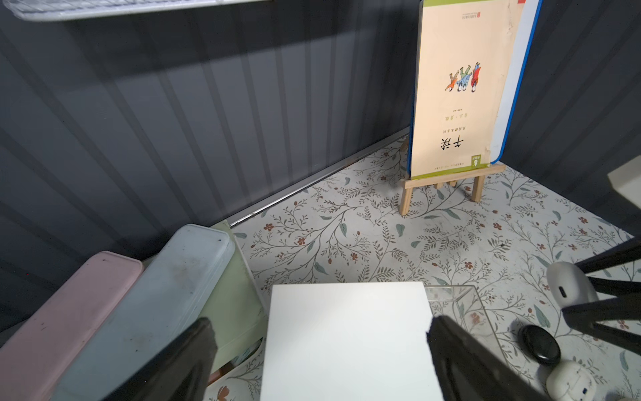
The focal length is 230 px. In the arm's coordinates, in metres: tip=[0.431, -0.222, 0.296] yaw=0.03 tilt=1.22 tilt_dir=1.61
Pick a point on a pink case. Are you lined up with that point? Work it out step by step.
Pink case: at (72, 315)
Spot straight below the gripper: (325, 377)
Offset right in the image ≈ -0.284 m
Offset up in the image ≈ 0.057 m
Image right, in the arm's axes = (cos(yaw), sin(yaw)) = (cos(0.03), sin(0.03)) = (1.000, 0.030)
Image up, in the arm's axes = (-sin(yaw), cos(yaw)) = (-0.030, 1.000)
Move = offset right × image right + offset up × image up = -0.284 × (1.000, 0.030) + 0.057 × (-0.030, 1.000) = (-0.286, 0.048) m
New position = tip + move = (0.431, -0.222) + (-0.286, 0.048) = (0.145, -0.174) m
Distance to move = √((-0.286)² + 0.048²) = 0.290 m
Lined up (within 0.02 m)? 0.290 ≥ 0.02, so no
